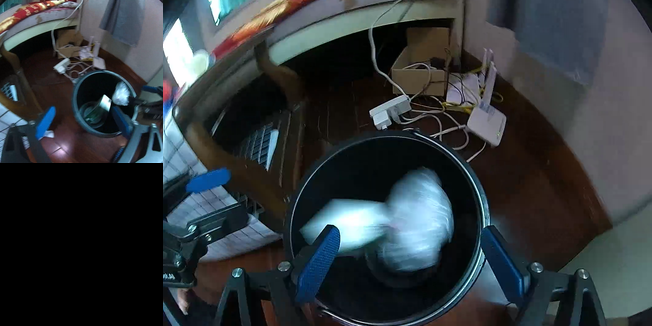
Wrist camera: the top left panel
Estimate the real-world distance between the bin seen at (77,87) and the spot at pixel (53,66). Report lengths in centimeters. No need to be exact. ~47 centimeters
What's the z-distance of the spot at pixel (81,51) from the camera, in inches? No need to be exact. ~28 inches
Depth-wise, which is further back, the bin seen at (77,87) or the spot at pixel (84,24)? the spot at pixel (84,24)
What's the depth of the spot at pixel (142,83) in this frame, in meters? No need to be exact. ~0.56 meters
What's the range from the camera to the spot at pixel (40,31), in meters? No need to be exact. ~0.49 meters
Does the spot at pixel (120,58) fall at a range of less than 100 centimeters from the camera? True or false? true
